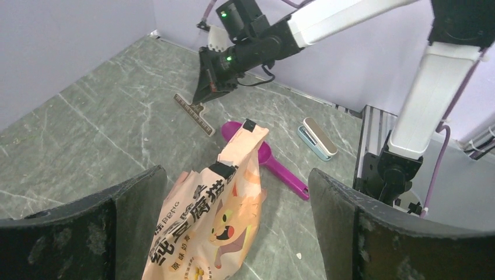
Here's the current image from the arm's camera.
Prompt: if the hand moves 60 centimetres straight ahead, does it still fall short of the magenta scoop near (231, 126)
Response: Nope.

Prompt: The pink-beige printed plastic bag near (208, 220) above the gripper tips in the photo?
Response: Nope.

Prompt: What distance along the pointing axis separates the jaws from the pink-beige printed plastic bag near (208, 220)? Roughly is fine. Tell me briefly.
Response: 4 centimetres.

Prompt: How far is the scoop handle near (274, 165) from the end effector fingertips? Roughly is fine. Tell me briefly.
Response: 37 centimetres, roughly.

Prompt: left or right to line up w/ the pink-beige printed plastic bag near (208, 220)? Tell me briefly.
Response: Looks like left.

